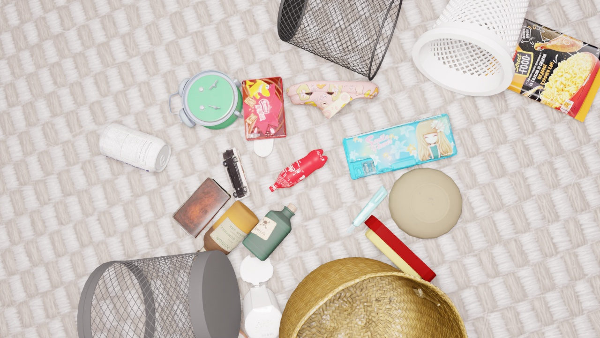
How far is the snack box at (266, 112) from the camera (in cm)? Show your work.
Edges: (264, 77), (264, 139)
Physical size ≈ 13.4 cm
Size in the image = 139 - 77 = 62 px
Focal length ≈ 430 px
Depth = focal length * physical size / size in the image = 430 * 13.4 / 62 = 92.9 cm
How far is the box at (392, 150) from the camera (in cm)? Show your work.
Edges: (346, 160), (452, 134)
Physical size ≈ 23.3 cm
Size in the image = sqrt((452 - 346)^2 + (160 - 134)^2) = 109 px
Depth = focal length * physical size / size in the image = 430 * 23.3 / 109 = 91.9 cm
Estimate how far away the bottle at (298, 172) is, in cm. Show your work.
Edges: (269, 188), (323, 152)
Physical size ≈ 14.1 cm
Size in the image = sqrt((323 - 269)^2 + (188 - 152)^2) = 65 px
Depth = focal length * physical size / size in the image = 430 * 14.1 / 65 = 93.3 cm
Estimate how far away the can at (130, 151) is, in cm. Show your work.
Edges: (100, 135), (169, 160)
Physical size ≈ 16.1 cm
Size in the image = sqrt((169 - 100)^2 + (160 - 135)^2) = 73 px
Depth = focal length * physical size / size in the image = 430 * 16.1 / 73 = 94.8 cm
